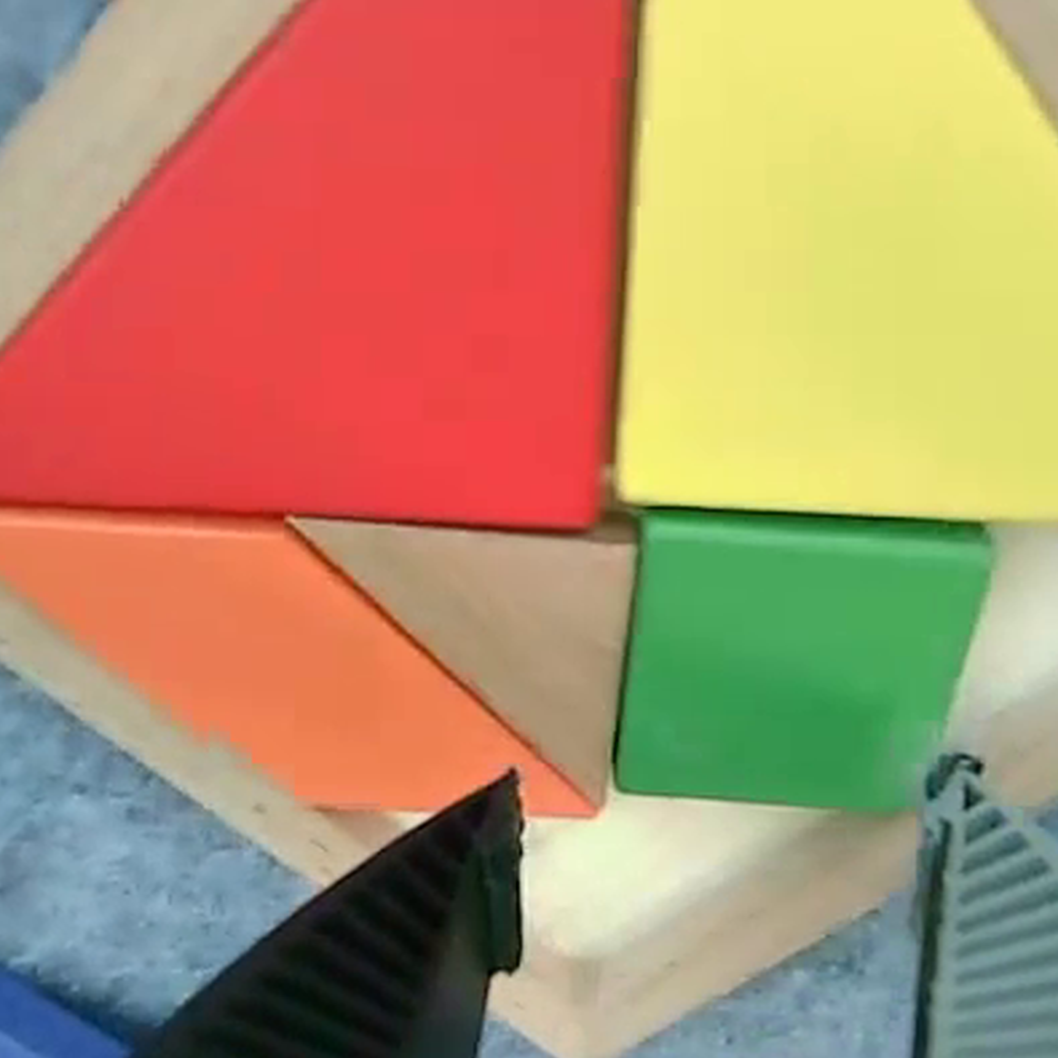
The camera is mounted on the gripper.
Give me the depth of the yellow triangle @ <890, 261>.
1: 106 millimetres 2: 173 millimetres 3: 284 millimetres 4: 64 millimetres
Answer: 1
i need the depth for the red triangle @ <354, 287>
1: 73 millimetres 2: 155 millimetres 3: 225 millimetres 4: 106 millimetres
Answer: 4
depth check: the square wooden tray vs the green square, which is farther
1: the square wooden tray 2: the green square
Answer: 1
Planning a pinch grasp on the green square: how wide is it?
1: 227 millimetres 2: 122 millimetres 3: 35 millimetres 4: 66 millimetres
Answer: 3
